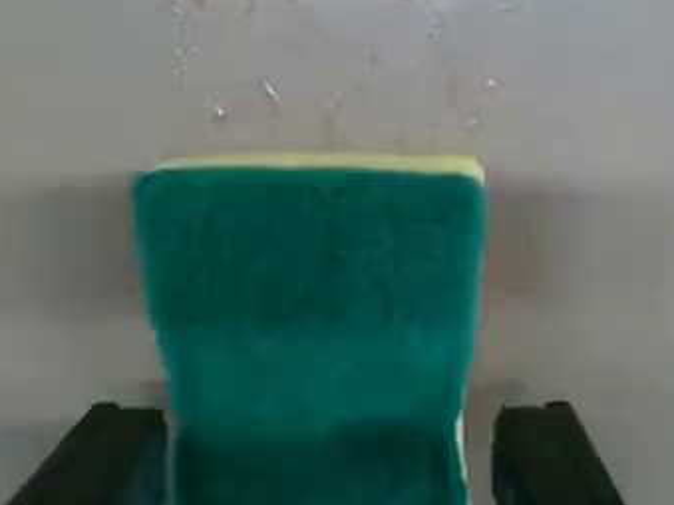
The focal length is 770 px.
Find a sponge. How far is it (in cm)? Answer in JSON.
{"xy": [313, 279], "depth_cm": 14.4}
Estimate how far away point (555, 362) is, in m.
0.18
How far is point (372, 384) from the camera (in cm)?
14.9
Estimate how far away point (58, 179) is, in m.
0.17
